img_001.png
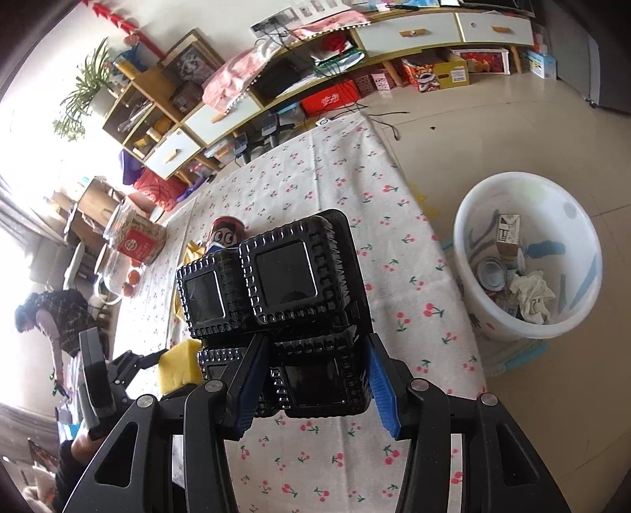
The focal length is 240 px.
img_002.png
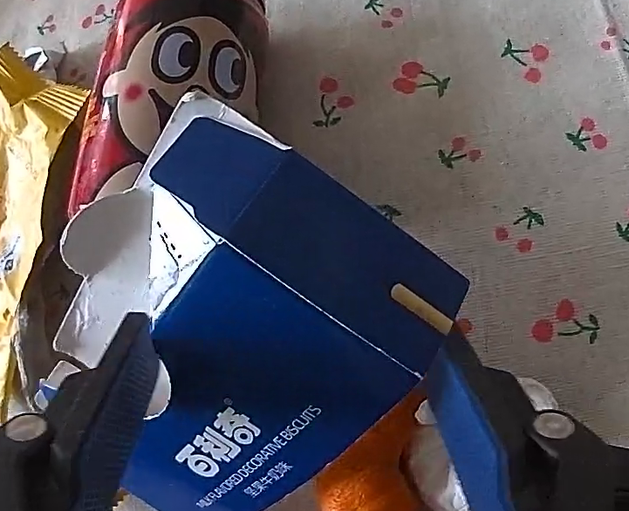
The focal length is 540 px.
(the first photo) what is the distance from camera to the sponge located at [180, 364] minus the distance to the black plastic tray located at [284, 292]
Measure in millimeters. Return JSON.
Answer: {"answer_mm": 166}
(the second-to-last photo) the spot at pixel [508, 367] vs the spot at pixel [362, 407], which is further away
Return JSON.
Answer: {"answer": "spot at pixel [508, 367]"}
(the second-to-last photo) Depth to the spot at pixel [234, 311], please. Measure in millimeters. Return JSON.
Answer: {"answer_mm": 107}
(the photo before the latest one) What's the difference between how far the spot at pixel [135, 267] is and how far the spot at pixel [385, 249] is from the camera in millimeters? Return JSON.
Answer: {"answer_mm": 299}
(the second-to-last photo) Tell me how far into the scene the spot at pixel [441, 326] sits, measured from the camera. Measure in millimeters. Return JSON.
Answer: {"answer_mm": 183}
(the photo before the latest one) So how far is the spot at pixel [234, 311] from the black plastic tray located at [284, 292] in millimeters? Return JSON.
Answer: {"answer_mm": 27}
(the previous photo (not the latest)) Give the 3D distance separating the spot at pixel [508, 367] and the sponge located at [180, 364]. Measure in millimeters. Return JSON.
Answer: {"answer_mm": 476}
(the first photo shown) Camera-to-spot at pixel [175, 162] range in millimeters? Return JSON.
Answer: {"answer_mm": 1119}
